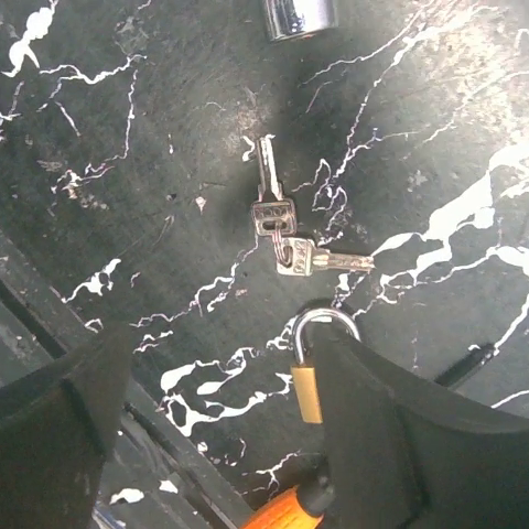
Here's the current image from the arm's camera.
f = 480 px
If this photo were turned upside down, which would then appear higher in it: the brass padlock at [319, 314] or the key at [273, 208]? the brass padlock
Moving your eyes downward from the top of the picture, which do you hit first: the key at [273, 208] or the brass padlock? the key
